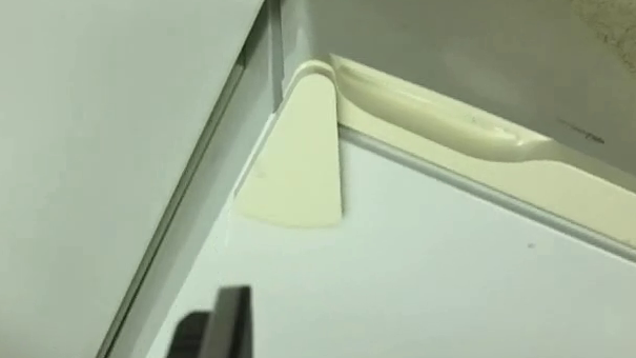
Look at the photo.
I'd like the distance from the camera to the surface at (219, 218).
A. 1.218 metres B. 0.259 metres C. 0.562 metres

C

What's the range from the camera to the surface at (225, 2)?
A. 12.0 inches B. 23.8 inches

B

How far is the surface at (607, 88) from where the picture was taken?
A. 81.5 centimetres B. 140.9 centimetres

A

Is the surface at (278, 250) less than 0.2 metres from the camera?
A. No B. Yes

A

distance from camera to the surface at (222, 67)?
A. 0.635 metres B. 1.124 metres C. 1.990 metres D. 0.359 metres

A

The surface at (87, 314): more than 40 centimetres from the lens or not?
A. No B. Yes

B

